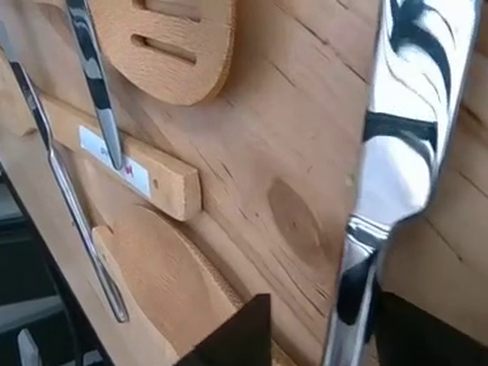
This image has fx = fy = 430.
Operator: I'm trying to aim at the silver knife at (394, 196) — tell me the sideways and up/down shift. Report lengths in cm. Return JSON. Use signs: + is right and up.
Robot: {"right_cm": 1, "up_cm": 4}
